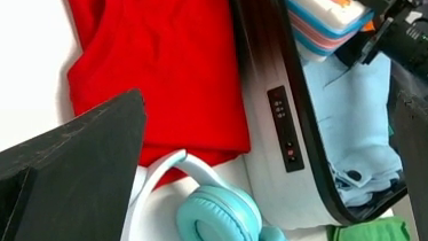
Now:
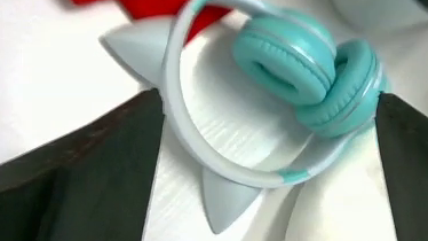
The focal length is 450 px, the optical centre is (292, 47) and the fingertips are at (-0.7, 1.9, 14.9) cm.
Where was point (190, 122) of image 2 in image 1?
out of view
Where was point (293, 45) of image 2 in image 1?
[236, 212]
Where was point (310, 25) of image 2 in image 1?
[248, 201]
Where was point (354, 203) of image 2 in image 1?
out of view
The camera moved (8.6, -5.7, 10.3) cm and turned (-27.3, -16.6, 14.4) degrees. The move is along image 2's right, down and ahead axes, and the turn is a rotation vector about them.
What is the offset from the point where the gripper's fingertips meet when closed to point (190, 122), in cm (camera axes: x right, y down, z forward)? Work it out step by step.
Match in image 1: out of view, so can't triangulate
Depth by eye ≈ 32.2 cm
Right of the camera = (x - centre x) * depth / focal length = (190 - 292) * 32.2 / 450 = -7.3 cm
Down from the camera = (y - centre y) * depth / focal length = (122 - 47) * 32.2 / 450 = 5.4 cm
From the fingertips = (right, down, depth) - fingertips = (-7.3, 5.4, 32.2) - (-0.7, 1.9, 14.9) = (-6.6, 3.5, 17.3) cm
Between the fingers? no
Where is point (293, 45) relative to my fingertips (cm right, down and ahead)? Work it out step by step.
Match in image 1: (236, 212)
Lens distortion: small
With the camera's turn undone = (236, 212) rotated by (27.3, 16.6, -14.4) degrees = (382, -16)
Parallax in x = 382 - 293 = 89 px
Pixels from centre = 382 - 292 = 90 px
Depth = (focal length * move right - pixels from centre * move ahead) / parallax = (450 * 8.6 - 90 * 10.3) / 89 = (3870 - 927) / 89 = 2943 / 89 = 33.1 cm
Right of the camera = (x - centre x) * depth / focal length = (293 - 292) * 33.1 / 450 = 0.1 cm
Down from the camera = (y - centre y) * depth / focal length = (45 - 47) * 33.1 / 450 = -0.1 cm
From the fingertips = (right, down, depth) - fingertips = (0.1, -0.1, 33.1) - (-0.7, 1.9, 14.9) = (0.8, -2.0, 18.2) cm
Between the fingers? no
